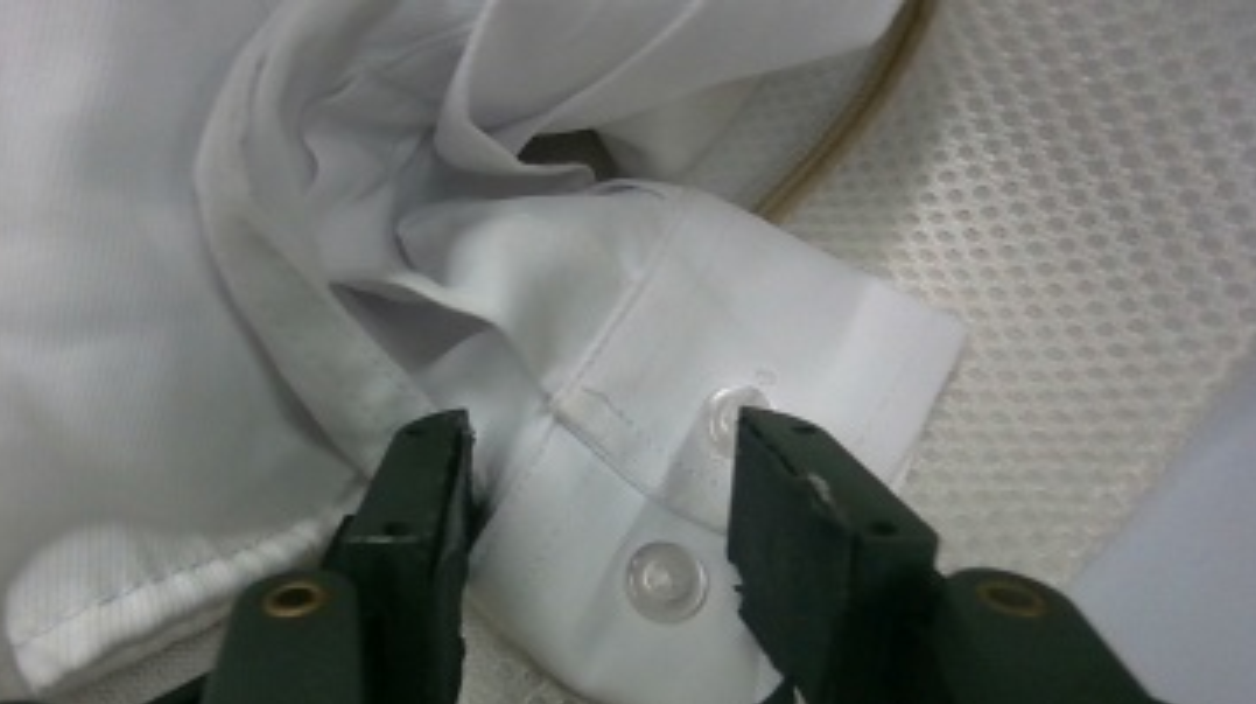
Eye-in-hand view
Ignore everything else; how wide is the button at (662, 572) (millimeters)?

Roughly 10 mm.

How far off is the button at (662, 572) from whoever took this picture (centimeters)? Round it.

It's roughly 10 cm from the lens.

